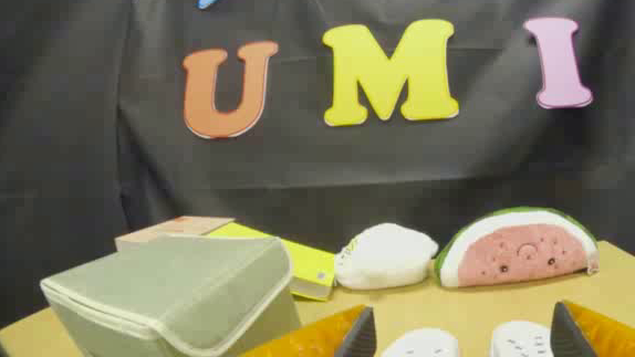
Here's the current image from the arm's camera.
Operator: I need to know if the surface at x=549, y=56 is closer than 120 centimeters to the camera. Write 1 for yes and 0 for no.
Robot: 1
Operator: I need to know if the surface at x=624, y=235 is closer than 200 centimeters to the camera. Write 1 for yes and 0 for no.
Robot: 1
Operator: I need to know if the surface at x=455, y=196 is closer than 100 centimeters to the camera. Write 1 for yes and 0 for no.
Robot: 1
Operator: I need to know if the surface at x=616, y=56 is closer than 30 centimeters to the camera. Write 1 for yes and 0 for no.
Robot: 0
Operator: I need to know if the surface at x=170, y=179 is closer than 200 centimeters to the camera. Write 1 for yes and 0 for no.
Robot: 1
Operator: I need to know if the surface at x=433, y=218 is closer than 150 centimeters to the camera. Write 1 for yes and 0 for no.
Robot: 1
